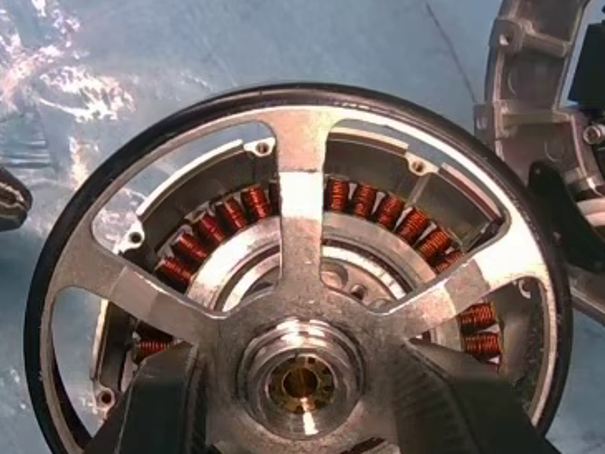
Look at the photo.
### Distance of the spoked rotor seen at (183, 224) from the lens (centimetres)? Just the number.
10.8

### Which is nearer in depth, the spot at pixel (314, 186) or the spot at pixel (493, 429)?
spot at pixel (493, 429)

### What is the distance between the camera and the spot at pixel (324, 284) (centimetres)? Just the number.
9.8

### When you look at this photo, can you tell me which of the two, the spot at pixel (309, 45) or the spot at pixel (362, 164), is positioned farther away from the camera that took it?
spot at pixel (309, 45)

### Would the spot at pixel (559, 143) be farther from the viewpoint than the spot at pixel (7, 28)? (yes/no)
No

### distance the spot at pixel (7, 28) and the spoked rotor seen at (183, 224)
(Unit: centimetres) Just the number.
12.2

### How far is it from the spot at pixel (309, 45) over to the spot at pixel (493, 429) (centimetres)? Just the number.
15.1

